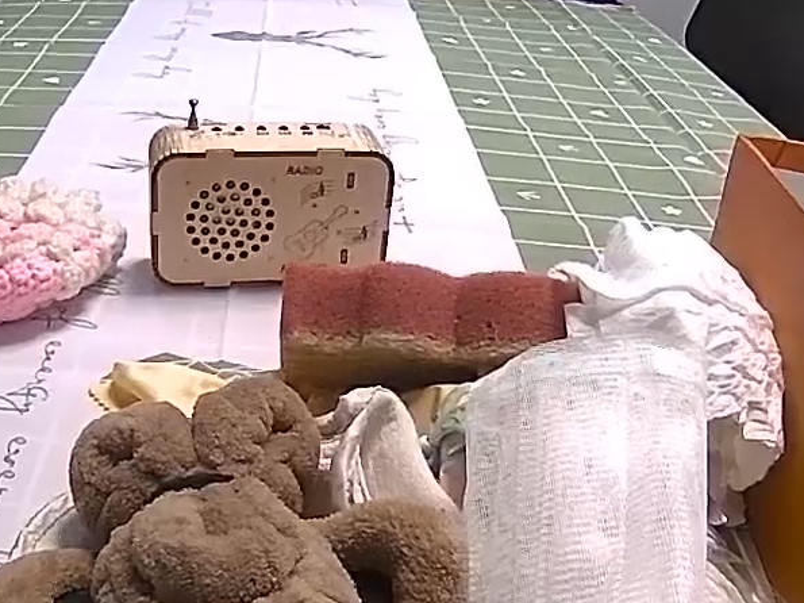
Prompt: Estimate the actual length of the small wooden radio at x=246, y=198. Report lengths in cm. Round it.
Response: Around 11 cm, longest side.

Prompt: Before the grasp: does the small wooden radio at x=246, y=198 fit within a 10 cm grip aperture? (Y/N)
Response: Y

